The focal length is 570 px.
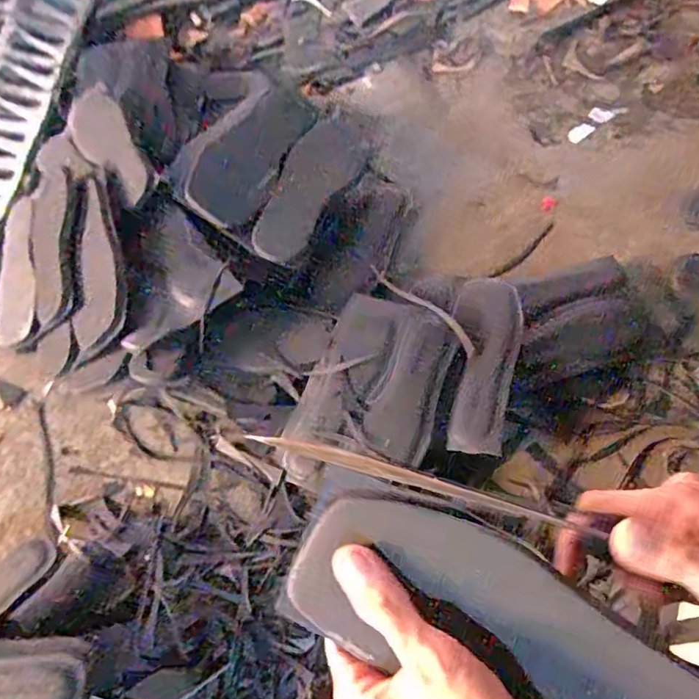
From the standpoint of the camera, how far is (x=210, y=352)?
2.487ft

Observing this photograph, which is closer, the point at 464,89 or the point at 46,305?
the point at 46,305

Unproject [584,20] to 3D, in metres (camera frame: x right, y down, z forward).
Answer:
(0.412, -0.545, 1.044)

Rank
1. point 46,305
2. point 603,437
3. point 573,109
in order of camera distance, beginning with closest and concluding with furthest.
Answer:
point 603,437
point 46,305
point 573,109

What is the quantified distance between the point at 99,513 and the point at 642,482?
672mm

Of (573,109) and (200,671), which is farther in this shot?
(573,109)

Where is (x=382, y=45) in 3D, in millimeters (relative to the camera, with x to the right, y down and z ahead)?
(74, -507, 1118)

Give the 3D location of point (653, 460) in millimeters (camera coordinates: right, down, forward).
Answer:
(385, 142, 651)

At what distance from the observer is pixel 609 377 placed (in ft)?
2.334

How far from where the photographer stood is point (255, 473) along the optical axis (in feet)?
2.349

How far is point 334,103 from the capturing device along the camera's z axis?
1015 millimetres

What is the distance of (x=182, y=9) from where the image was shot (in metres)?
1.145

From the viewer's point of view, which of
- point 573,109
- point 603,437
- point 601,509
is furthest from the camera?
point 573,109

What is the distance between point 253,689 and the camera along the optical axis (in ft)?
1.897

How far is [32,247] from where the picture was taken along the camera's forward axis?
2.927 feet

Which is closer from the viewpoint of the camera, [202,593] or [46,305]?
[202,593]

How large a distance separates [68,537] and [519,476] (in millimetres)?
546

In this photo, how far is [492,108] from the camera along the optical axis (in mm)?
1004

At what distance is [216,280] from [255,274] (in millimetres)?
47

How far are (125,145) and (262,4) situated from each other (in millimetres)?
411

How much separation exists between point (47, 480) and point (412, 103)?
0.800 metres

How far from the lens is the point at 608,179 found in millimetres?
923

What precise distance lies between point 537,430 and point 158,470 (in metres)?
0.482
